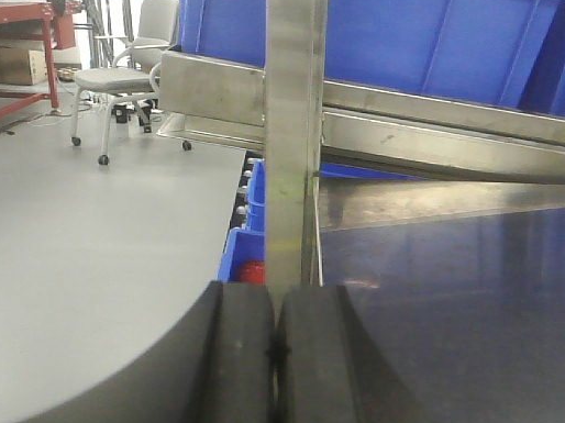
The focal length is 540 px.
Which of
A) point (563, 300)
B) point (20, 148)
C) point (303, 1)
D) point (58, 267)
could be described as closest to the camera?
point (563, 300)

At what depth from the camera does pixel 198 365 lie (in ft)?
0.271

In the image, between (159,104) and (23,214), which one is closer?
(159,104)

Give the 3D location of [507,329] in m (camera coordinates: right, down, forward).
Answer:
(0.143, 0.075, 0.357)

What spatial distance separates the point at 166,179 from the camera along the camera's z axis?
2.561 meters

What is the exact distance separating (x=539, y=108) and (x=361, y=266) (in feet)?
1.516

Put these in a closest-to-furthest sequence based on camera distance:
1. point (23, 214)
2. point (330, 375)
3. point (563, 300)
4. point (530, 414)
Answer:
point (330, 375) → point (530, 414) → point (563, 300) → point (23, 214)

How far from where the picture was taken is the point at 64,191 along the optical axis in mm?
2403

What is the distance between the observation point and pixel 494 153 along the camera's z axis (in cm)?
64.5

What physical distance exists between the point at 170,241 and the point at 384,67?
4.774 ft

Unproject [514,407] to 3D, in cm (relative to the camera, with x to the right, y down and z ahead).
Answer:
(12.2, 10.3, 29.7)

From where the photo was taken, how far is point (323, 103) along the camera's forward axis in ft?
2.117

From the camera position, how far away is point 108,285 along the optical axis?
5.612ft

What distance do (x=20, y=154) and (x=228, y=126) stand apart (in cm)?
261.8

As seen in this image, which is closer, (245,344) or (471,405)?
(245,344)

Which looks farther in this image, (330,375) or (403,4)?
(403,4)

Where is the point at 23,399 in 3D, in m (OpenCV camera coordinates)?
(-0.614, 0.445, 1.291)

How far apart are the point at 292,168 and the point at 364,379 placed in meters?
0.540

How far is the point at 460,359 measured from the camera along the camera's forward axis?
325 mm

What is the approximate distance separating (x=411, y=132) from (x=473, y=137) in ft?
0.245

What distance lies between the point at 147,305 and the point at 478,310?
1397 mm

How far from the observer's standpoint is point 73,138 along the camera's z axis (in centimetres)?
295.4

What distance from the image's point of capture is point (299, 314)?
99 mm
